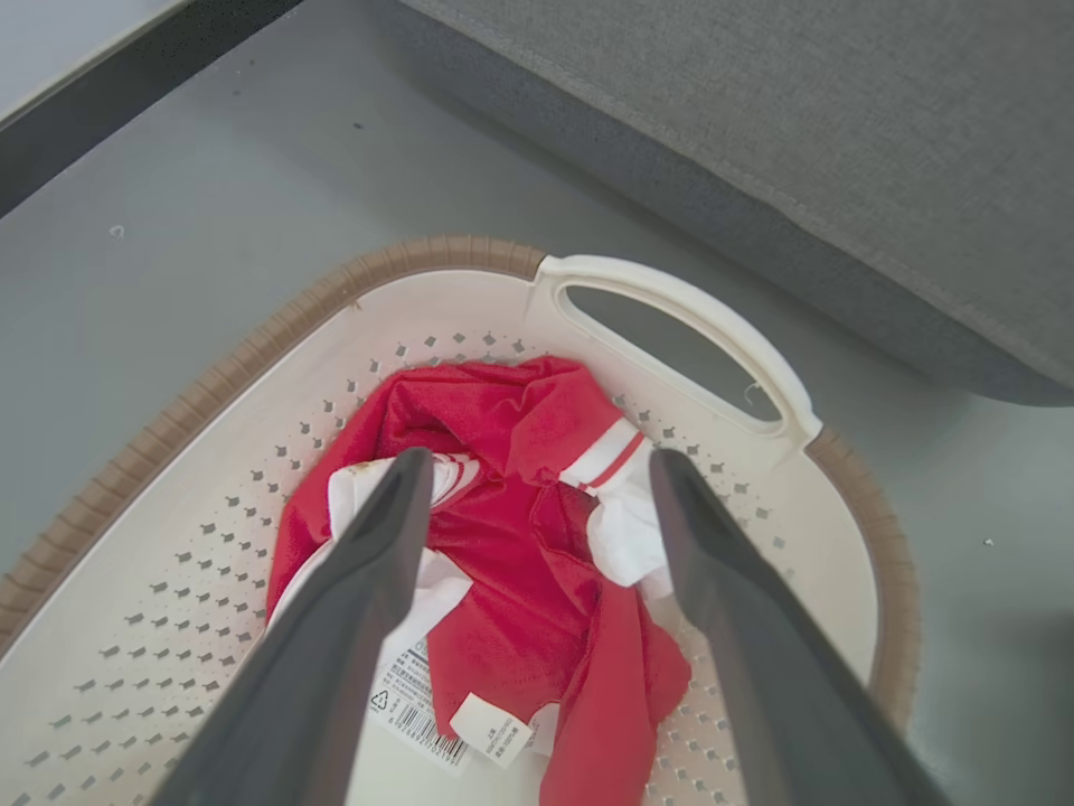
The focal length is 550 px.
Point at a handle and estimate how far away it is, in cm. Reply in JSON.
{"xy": [615, 275], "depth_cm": 18.4}
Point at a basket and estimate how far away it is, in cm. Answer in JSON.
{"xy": [54, 712], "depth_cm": 15.9}
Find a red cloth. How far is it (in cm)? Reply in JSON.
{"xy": [550, 639], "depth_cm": 26.0}
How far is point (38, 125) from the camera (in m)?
0.324
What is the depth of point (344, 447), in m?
0.228
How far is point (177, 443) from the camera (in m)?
0.159
